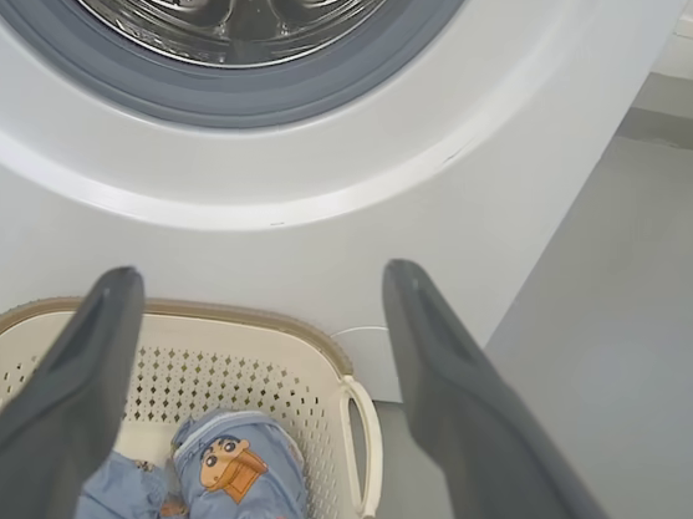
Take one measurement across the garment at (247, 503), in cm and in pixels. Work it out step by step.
Actual size ≈ 8.5 cm
Edge pixels: (190, 515), (306, 492)
Size in pixels = √((306 − 190)² + (515 − 492)²) = 118 px
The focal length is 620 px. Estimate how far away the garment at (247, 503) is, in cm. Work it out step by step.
Depth = focal length × actual size / size in pixels = 620 × 8.5 / 118 = 44.7 cm
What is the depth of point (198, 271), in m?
0.478
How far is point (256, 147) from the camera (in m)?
0.434
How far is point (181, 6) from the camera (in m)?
0.405
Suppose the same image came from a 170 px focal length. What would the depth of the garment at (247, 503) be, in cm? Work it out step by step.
Depth = focal length × actual size / size in pixels = 170 × 8.5 / 118 = 12.2 cm
